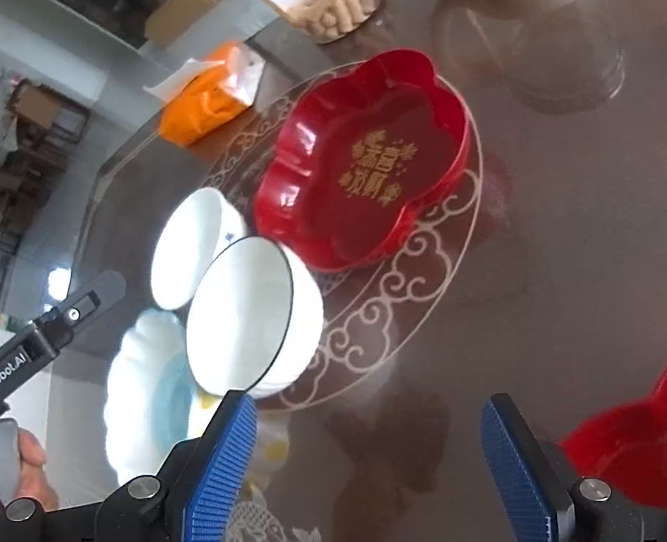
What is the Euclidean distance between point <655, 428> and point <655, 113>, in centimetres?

18.7 cm

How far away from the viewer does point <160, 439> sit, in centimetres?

39.9 cm or so.

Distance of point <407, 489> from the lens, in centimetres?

I'd estimate 24.0 cm.

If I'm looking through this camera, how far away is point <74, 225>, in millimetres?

Maybe 2974 mm.

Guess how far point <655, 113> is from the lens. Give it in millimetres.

208 mm or so.

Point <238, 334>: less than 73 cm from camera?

yes

